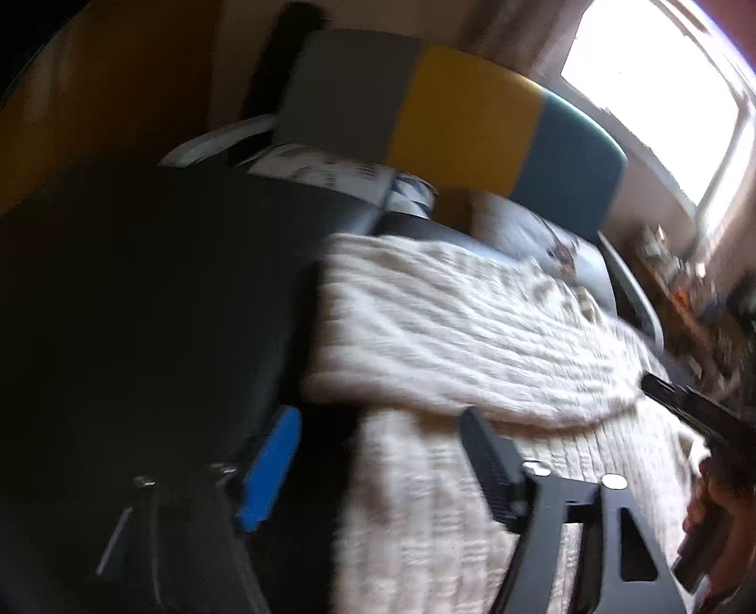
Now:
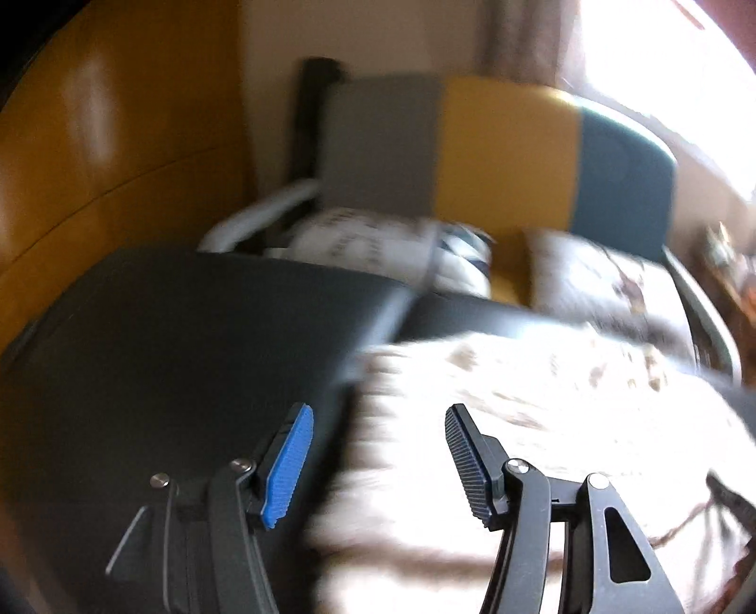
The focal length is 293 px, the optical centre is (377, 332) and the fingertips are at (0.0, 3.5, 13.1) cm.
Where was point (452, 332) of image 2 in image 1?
[422, 237]
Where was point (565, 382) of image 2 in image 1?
[516, 293]
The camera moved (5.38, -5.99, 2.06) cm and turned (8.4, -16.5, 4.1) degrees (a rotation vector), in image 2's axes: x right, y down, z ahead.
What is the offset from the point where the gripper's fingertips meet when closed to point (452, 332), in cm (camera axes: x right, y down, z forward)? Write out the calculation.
Same point in image 1: (422, 237)
Lens distortion: too large to triangulate
Estimated depth ≈ 27.7 cm
Right of the camera ≈ 7.3 cm
Down from the camera ≈ -0.1 cm
From the fingertips = (right, down, depth) - fingertips = (7.3, -0.1, 27.7) - (0.0, 3.5, 13.1) = (7.3, -3.6, 14.6) cm
Between the fingers? no
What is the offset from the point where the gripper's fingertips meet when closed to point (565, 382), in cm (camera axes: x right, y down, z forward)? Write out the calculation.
Same point in image 1: (516, 293)
Lens distortion: too large to triangulate
Estimated depth ≈ 20.4 cm
Right of the camera ≈ 15.7 cm
Down from the camera ≈ 4.2 cm
From the fingertips = (right, down, depth) - fingertips = (15.7, 4.2, 20.4) - (0.0, 3.5, 13.1) = (15.7, 0.7, 7.3) cm
Between the fingers? no
